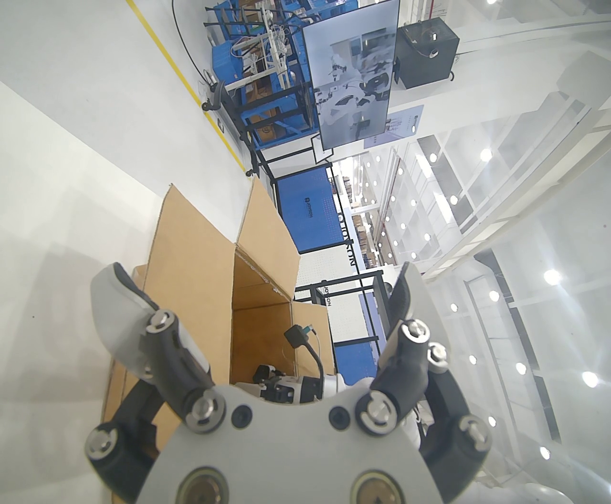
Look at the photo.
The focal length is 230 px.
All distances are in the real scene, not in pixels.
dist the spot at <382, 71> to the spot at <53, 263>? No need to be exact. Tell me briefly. Close to 9 ft.
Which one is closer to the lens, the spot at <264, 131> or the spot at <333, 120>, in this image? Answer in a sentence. The nearer one is the spot at <333, 120>.
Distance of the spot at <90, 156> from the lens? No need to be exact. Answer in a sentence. It's 1 ft away.
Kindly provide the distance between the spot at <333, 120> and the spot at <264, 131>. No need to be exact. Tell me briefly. ~3 ft
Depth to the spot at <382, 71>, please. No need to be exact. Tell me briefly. Roughly 7 ft.
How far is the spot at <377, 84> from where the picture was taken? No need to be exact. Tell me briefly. Maybe 7 ft.
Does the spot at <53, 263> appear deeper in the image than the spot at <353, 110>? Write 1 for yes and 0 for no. 0
